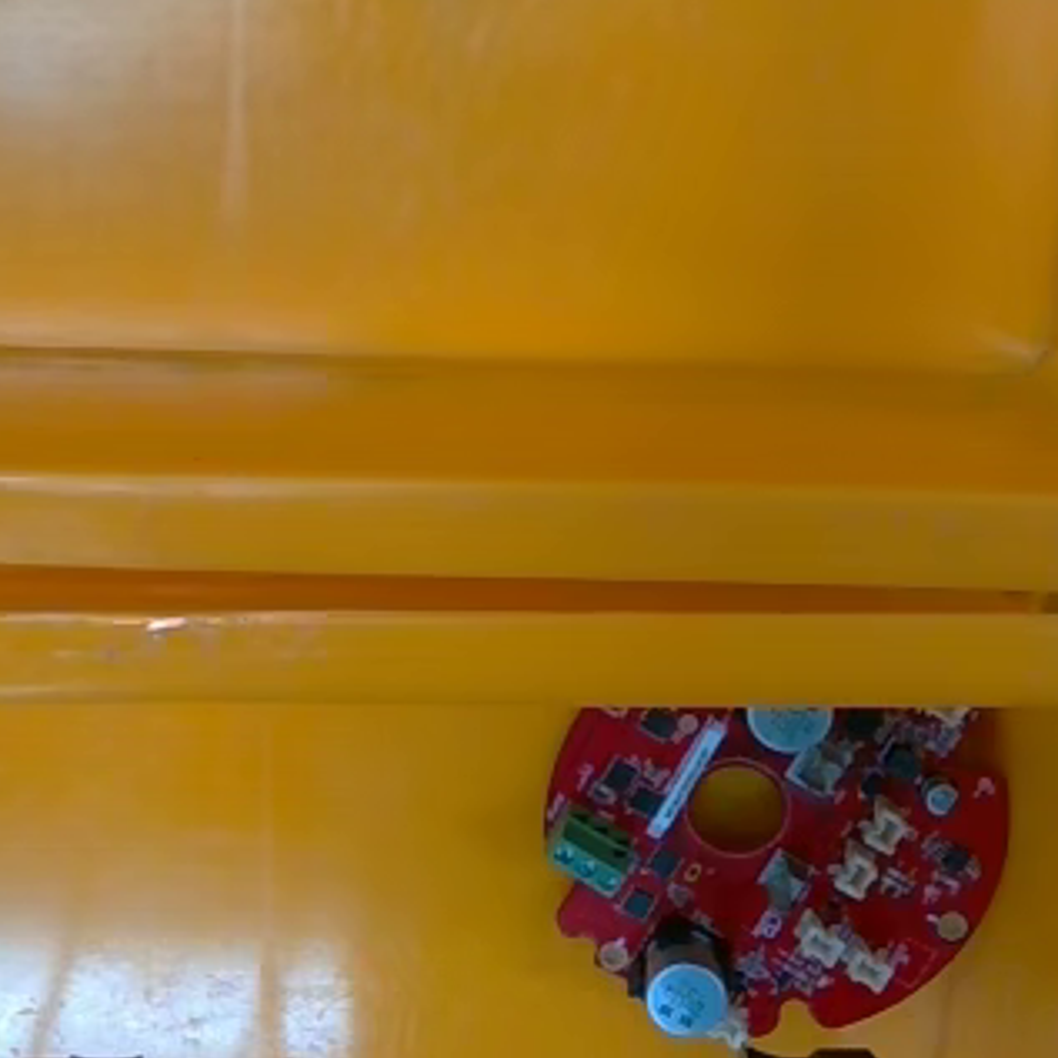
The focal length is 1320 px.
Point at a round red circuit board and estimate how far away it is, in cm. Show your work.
Location: (846, 886)
Edge pixels: (572, 871), (999, 871)
Size in pixels = 999 − 572 = 427 px
True size ≈ 8.6 cm
Depth = focal length × true size / size in pixels = 1320 × 8.6 / 427 = 26.6 cm
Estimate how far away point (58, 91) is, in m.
0.234
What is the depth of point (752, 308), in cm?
24.4
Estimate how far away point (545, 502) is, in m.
0.189
